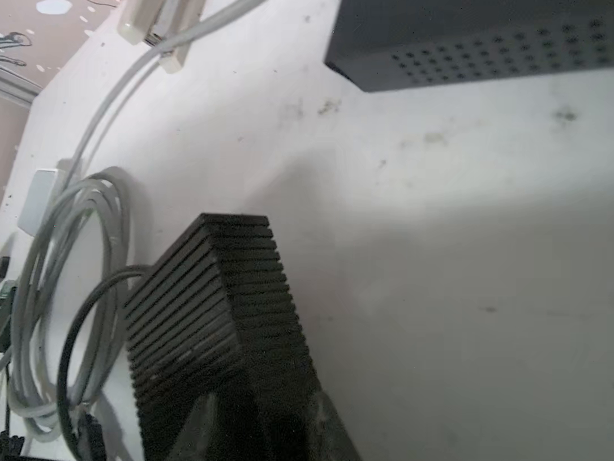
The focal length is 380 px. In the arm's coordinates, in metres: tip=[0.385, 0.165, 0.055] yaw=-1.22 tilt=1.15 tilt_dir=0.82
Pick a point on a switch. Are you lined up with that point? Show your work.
Switch: pixel (207, 308)
Spot straight below the gripper: (257, 412)
Gap right in the image: about -0.010 m
Gap up in the image: about 0.024 m
Image right, in the arm's axes = (cos(yaw), sin(yaw)) = (cos(-1.22), sin(-1.22)) = (0.344, -0.939)
Image up, in the arm's axes = (-sin(yaw), cos(yaw)) = (0.939, 0.344)
Move = gap right * image right + gap up * image up = -0.010 * (0.344, -0.939) + 0.024 * (0.939, 0.344) = (0.019, 0.018) m
New position = tip + move = (0.385, 0.165) + (0.019, 0.018) = (0.404, 0.183) m
Length of the move = sqrt(0.019^2 + 0.018^2) = 0.026 m
Lined up (within 0.02 m)? 0.026 >= 0.02, so no
